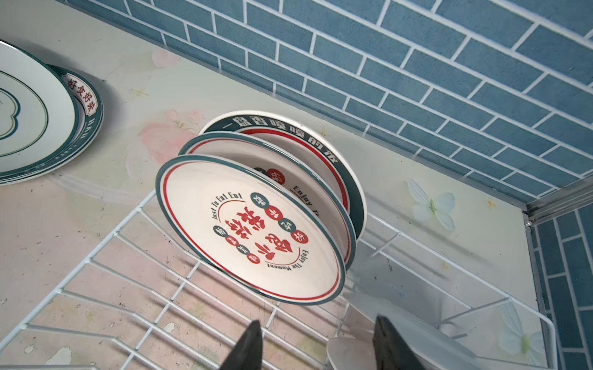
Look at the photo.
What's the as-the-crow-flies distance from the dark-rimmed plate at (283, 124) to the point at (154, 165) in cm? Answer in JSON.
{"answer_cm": 27.7}
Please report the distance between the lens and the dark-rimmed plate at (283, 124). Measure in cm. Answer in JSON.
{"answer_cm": 20.7}
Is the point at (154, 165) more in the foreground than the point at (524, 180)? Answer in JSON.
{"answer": true}
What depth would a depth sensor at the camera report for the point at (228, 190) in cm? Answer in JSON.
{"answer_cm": 21.5}
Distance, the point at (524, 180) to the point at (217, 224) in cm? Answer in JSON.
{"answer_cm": 61.0}
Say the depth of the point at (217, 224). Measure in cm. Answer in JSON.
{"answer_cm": 25.2}
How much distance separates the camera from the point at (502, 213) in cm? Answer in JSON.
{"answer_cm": 45.8}
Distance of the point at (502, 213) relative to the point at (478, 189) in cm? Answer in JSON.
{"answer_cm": 6.3}
